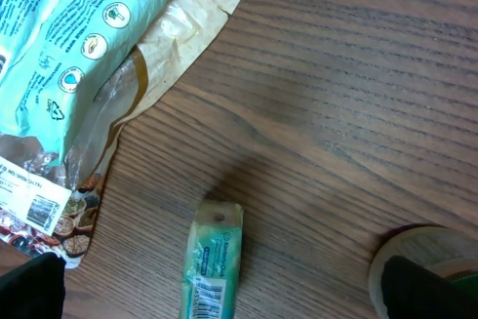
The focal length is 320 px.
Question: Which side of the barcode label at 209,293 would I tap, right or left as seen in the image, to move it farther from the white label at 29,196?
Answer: Left

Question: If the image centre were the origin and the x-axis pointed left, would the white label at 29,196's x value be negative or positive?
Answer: Positive

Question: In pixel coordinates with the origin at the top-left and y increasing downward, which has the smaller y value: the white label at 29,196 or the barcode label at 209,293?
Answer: The white label

